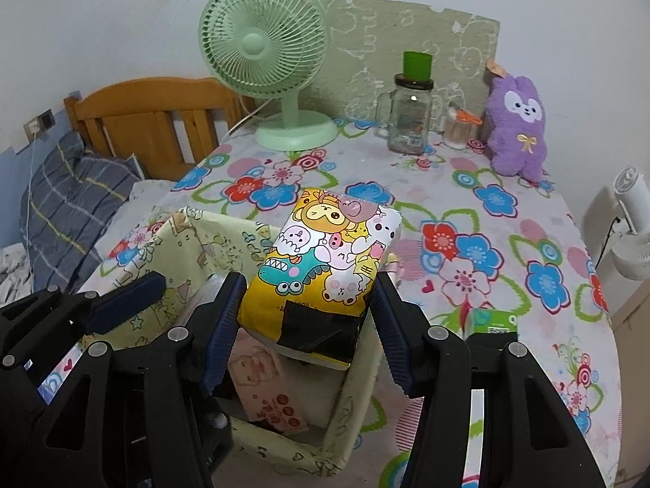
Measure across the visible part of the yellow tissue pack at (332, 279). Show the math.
Physical size: about 4.4 cm
Edges: (267, 255), (369, 293)
Size in the image = sqrt((369 - 267)^2 + (293 - 255)^2) = 109 px
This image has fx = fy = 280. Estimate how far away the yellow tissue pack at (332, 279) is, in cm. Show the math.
Distance from the camera = focal length * physical size / size in the image = 280 * 4.4 / 109 = 11.3 cm
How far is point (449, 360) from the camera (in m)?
0.06
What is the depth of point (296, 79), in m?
0.42
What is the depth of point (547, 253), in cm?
28.7
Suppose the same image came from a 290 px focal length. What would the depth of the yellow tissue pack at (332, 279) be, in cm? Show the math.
Distance from the camera = focal length * physical size / size in the image = 290 * 4.4 / 109 = 11.7 cm
